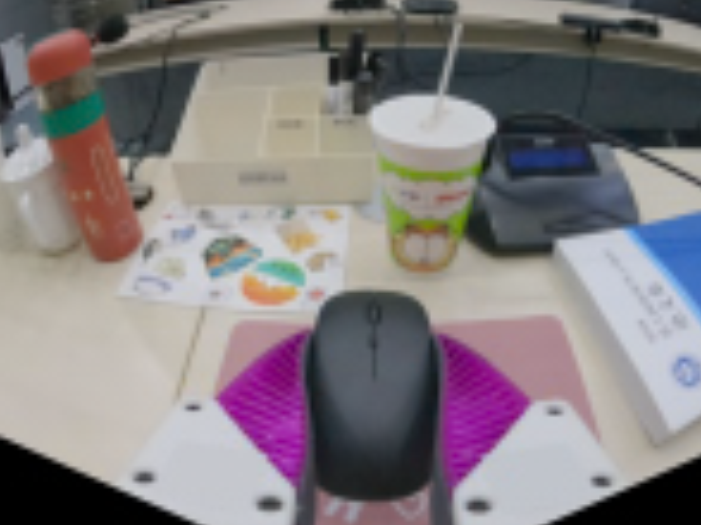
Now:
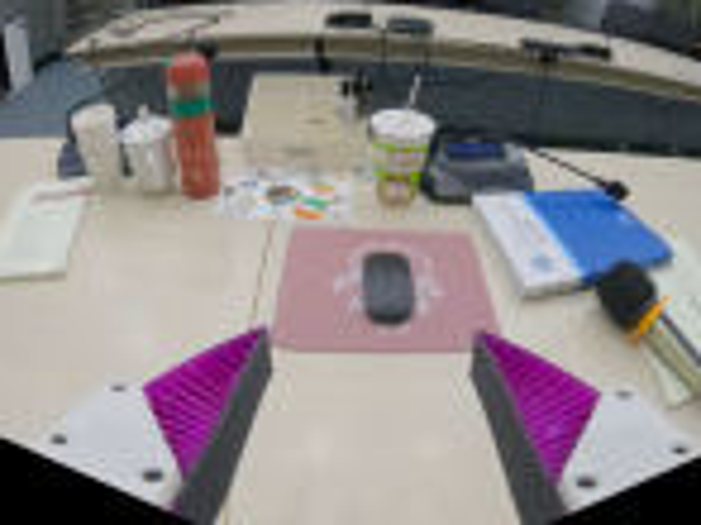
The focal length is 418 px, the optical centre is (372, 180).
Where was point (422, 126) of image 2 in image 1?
[467, 128]
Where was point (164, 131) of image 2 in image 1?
[47, 158]
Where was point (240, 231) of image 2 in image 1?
[152, 326]
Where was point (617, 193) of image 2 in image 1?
out of view
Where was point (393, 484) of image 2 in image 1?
out of view
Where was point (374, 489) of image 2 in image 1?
out of view
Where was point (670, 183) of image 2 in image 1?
out of view
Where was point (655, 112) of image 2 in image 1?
out of view
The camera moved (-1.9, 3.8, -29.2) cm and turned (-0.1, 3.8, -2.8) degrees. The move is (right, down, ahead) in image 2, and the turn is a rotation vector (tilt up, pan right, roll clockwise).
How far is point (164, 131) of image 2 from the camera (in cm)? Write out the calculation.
In image 1: (47, 158)
Lens distortion: too large to triangulate
Depth by eye ≈ 58.6 cm
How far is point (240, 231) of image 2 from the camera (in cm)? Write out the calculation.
In image 1: (152, 326)
Lens distortion: too large to triangulate
Depth by eye ≈ 57.4 cm
